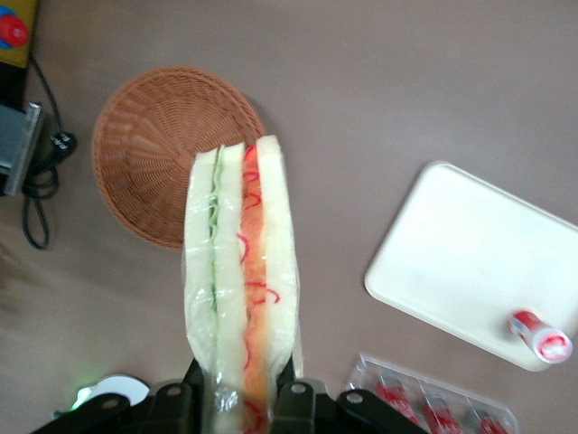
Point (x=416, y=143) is 0.0 centimetres above the table.
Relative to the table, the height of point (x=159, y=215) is 1.9 centimetres.
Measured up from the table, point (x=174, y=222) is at 2.0 centimetres.
